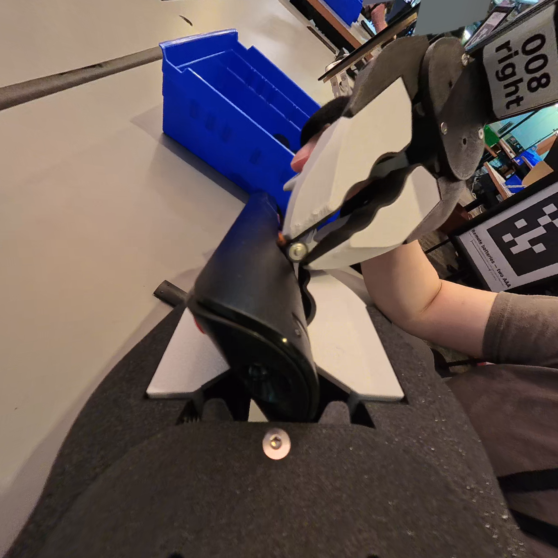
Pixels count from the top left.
Question: Figure out whether the grey bench seen at (x=75, y=211) or point (x=184, y=159) is nearer the camera.
Answer: The grey bench seen at (x=75, y=211).

Question: In this picture, how far from the camera is the black remote seen at (x=256, y=301)? I need it in centimeters.
Answer: 4.9 cm.

Question: Which is the far one, point (x=363, y=177) or point (x=94, y=445)?
Answer: Point (x=363, y=177).

Question: Compute the depth of point (x=494, y=82) in camera coordinates. I need it in centimeters.
Answer: 13.2 cm.

